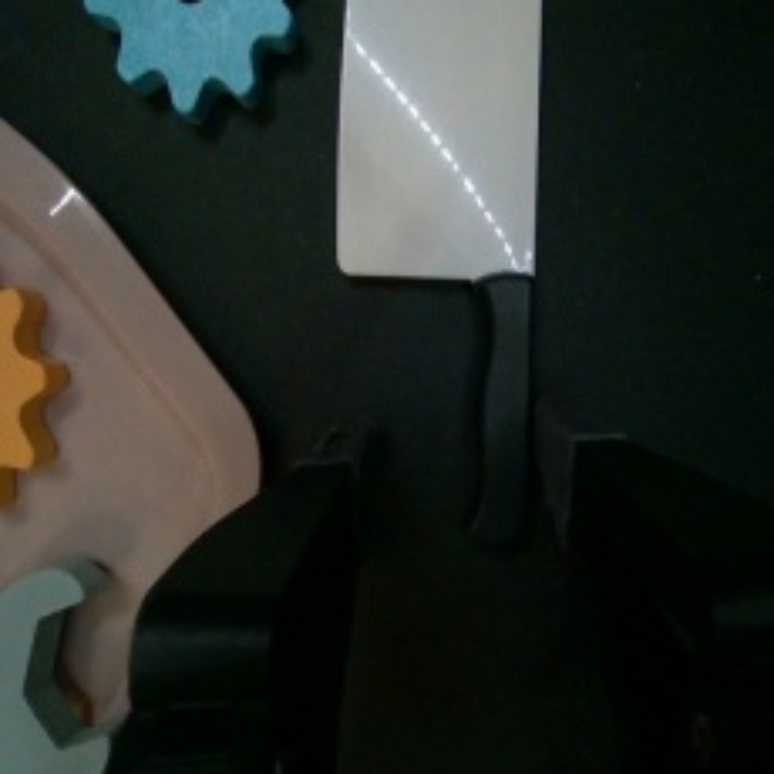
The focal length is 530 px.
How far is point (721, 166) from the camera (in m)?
0.16
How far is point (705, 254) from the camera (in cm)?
15.8
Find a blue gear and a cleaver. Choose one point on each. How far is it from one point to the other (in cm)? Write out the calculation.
Blue gear: at (213, 45), depth ≈ 15.0 cm
Cleaver: at (439, 139), depth ≈ 15.7 cm
Gap across the image ≈ 6.7 cm
Depth gap = 15.7 - 15.0 = 0.7 cm
Total distance = sqrt(gap across the image^2 + depth gap^2) = sqrt(6.7^2 + 0.7^2) = 6.7 cm
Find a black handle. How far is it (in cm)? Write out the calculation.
Location: (506, 301)
Opposite edges: (482, 409), (529, 411)
Size in the image = sqrt((529 - 482)^2 + (411 - 409)^2) = 47 px
Actual size ≈ 1.4 cm
Depth = focal length * actual size / size in the image = 530 * 1.4 / 47 = 15.8 cm
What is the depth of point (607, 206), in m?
0.16
